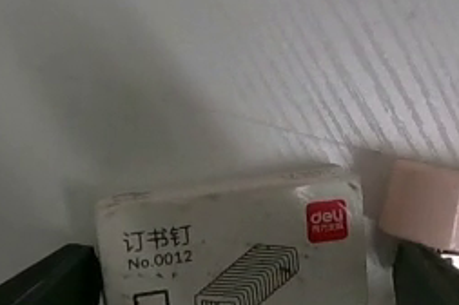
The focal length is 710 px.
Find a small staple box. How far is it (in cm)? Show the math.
Pixel: (233, 253)
Opposite edges: (101, 268), (369, 243)
Size in pixels = √((369 - 101)² + (268 - 243)²) = 269 px
Physical size ≈ 5.4 cm
Depth = focal length · physical size / size in pixels = 710 · 5.4 / 269 = 14.3 cm
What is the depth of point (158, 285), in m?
0.141
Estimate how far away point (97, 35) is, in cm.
14.5
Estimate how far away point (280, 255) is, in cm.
14.4
